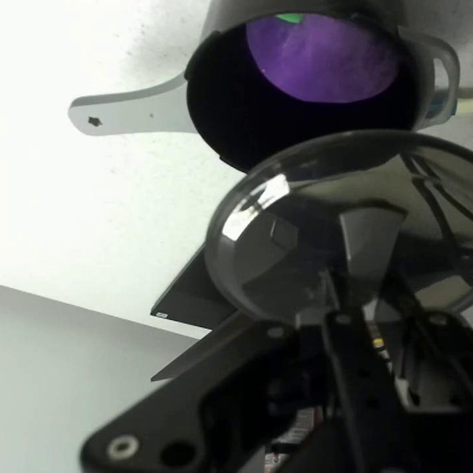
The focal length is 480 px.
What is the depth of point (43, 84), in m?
0.339
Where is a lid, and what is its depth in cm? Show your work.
Pixel: (373, 205)
Endpoints: (356, 131), (368, 300)
Apparent span = sqrt((368 - 356)**2 + (300 - 131)**2) = 169 px
True span ~ 5.4 cm
Distance = focal length * true span / apparent span = 480 * 5.4 / 169 = 15.3 cm
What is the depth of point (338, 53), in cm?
21.9
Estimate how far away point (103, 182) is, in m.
0.438
